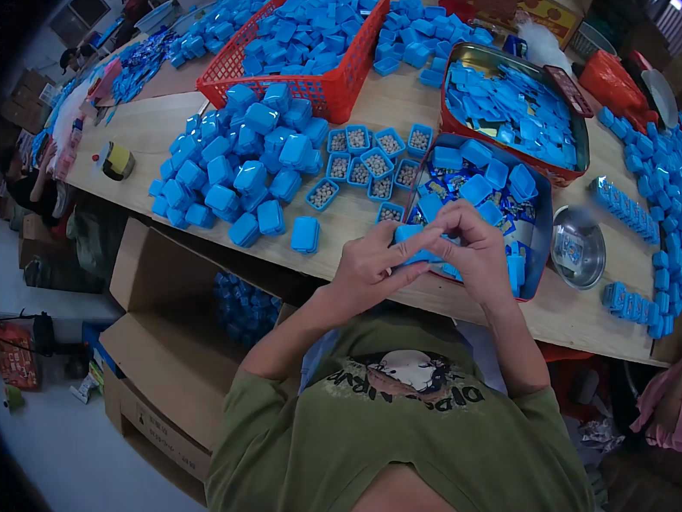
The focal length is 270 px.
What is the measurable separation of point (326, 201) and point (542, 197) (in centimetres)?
41.8

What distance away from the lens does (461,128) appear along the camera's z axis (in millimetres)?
402

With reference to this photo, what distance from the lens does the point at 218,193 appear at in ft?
1.398

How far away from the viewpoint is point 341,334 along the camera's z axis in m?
0.458

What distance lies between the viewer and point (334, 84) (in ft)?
1.330

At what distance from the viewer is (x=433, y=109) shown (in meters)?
0.474

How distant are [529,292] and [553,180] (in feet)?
0.837

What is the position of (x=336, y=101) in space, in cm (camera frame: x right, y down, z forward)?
(-1.6, -29.7, 44.9)

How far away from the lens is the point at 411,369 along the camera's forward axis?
32.0cm

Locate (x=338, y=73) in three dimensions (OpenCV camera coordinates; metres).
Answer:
(-0.013, -0.315, 0.380)

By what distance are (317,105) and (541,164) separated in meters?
0.473

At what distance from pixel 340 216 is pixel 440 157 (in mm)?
218

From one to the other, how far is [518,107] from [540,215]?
0.265 m

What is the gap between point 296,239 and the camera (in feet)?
1.443

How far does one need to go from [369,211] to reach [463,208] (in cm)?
24.4

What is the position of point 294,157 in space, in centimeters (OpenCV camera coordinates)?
(-8.1, -16.6, 42.1)

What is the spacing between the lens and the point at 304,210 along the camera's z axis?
1.611ft

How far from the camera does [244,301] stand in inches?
44.62
